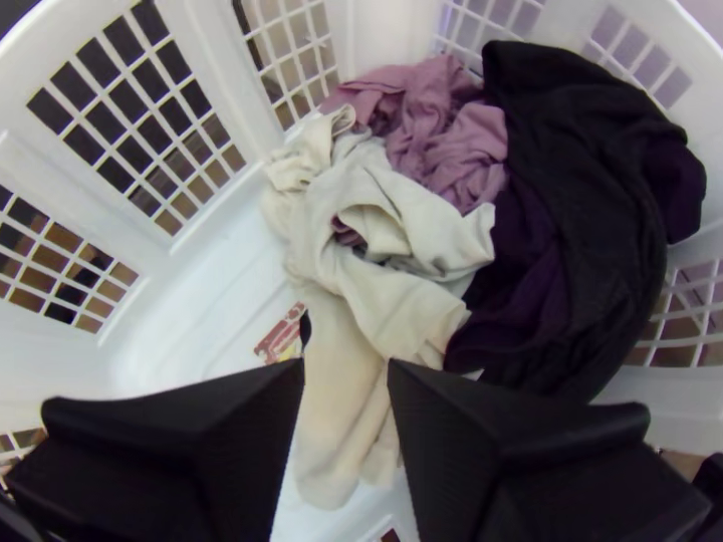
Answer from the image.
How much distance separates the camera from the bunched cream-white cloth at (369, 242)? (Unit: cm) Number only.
17.2
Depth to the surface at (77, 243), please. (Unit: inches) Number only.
8.0
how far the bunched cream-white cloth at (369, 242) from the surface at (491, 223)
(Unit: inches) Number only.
2.7
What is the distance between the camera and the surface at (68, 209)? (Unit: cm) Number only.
17.7
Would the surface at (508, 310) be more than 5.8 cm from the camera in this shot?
yes
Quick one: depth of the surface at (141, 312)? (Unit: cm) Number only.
29.1
